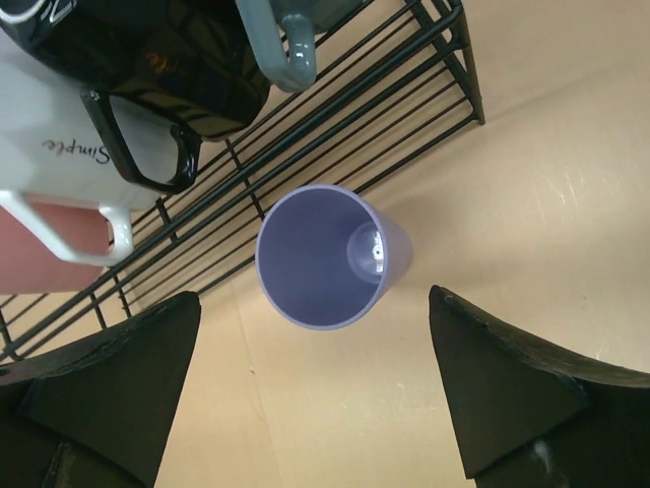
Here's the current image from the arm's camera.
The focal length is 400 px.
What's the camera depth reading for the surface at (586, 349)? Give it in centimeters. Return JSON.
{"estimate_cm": 28.9}
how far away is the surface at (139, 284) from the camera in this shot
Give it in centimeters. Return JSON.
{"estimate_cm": 45.9}
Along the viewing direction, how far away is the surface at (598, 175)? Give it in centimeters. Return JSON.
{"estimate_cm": 28.6}
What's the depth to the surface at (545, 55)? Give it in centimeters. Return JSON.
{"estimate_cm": 30.0}
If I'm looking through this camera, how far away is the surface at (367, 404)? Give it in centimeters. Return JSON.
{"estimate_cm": 35.5}
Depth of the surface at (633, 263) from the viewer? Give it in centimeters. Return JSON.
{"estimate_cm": 27.8}
